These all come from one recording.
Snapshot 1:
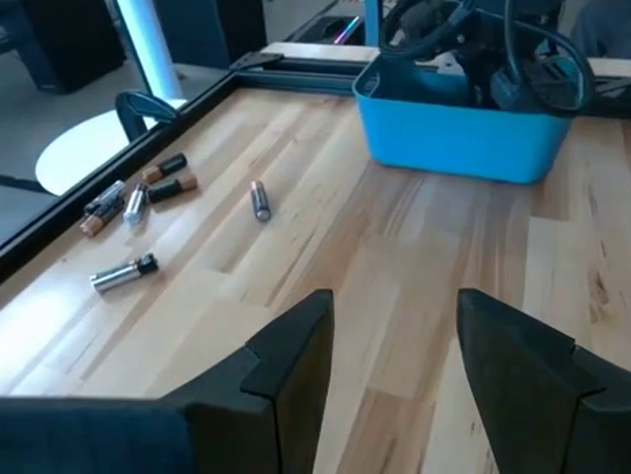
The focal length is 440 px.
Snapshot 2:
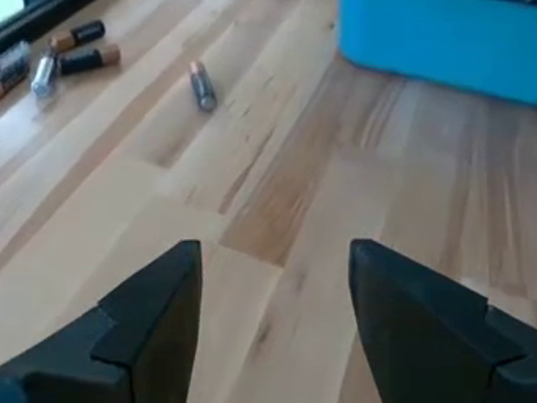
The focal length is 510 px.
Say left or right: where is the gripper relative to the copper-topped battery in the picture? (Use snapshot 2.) right
